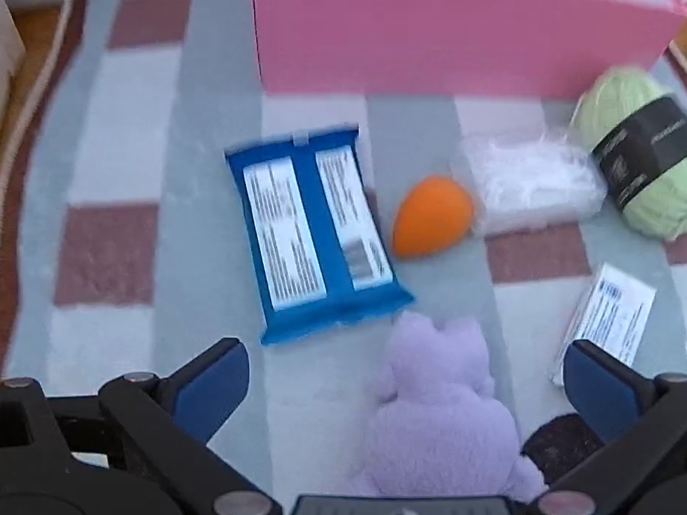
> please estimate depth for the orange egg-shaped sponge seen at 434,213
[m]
I'd say 0.305 metres.
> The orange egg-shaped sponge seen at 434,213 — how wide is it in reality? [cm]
Approximately 4.4 centimetres.
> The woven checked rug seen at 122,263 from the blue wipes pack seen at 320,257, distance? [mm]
Somewhere around 120 millimetres.
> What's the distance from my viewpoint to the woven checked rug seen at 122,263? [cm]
Approximately 29.2 centimetres.
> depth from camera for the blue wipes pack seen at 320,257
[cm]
Somewhere near 29.0 centimetres.
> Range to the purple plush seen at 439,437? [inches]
Roughly 9.8 inches from the viewpoint.
